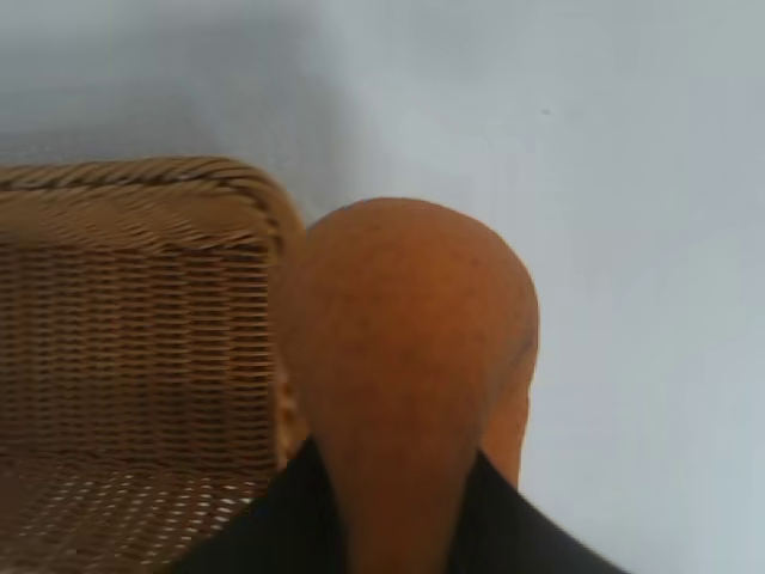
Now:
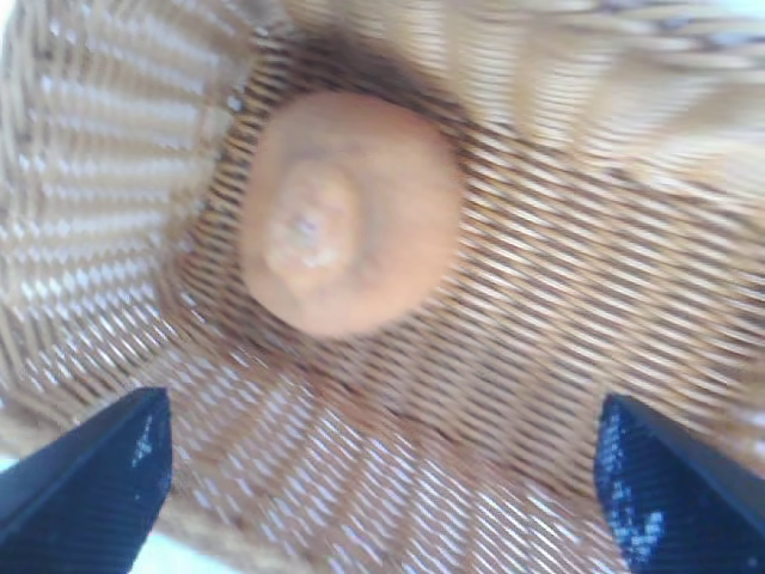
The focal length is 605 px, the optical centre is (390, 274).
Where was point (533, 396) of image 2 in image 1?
[201, 412]
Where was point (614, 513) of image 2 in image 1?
on the gripper
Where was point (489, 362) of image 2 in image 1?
[166, 400]
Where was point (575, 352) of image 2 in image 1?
[210, 370]
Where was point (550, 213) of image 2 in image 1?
[155, 287]
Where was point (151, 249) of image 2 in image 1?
out of view
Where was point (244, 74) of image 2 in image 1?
out of view
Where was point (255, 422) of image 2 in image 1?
out of view
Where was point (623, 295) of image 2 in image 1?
[218, 321]
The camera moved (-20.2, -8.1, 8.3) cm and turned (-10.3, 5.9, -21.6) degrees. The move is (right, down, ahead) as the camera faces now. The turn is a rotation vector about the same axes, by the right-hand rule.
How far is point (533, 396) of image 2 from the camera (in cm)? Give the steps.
Match in image 1: (201, 412)
Lens distortion: small
With the camera's turn undone = (201, 412) rotated by (10.3, -5.9, 21.6) degrees = (116, 214)
Parallax in x = 116 − 533 = -417 px
Pixels from centre = 116 − 390 = -274 px
Depth = (focal length × move right − pixels from centre × move ahead) ÷ parallax = (605 × (-20.2) − (-274) × 8.3) ÷ (-417) = (-12221 − (-2274.2)) ÷ (-417) = -9946.8 ÷ (-417) = 23.9 cm
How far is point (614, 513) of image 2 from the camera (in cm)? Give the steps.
Match in image 1: it moves with the camera, so can't triangulate
Depth by eye ≈ 11.4 cm
